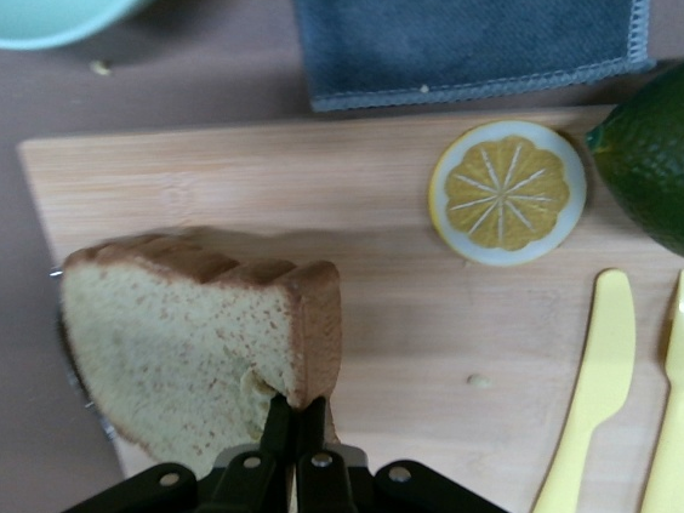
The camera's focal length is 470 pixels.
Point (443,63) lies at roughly 17.4 centimeters from the camera.
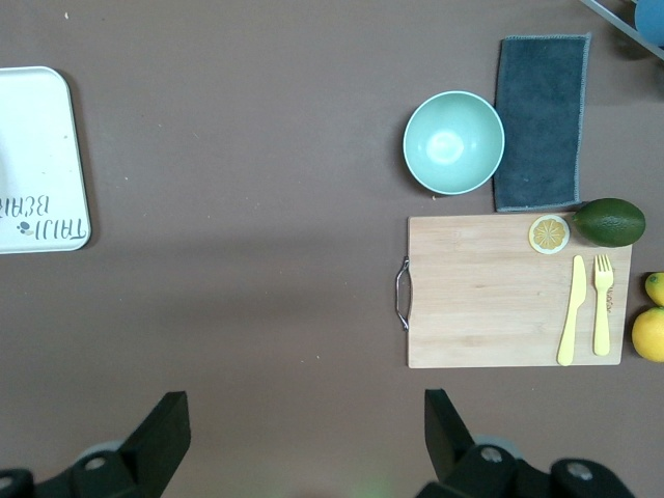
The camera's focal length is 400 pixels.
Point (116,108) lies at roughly 58.4 centimeters from the camera.
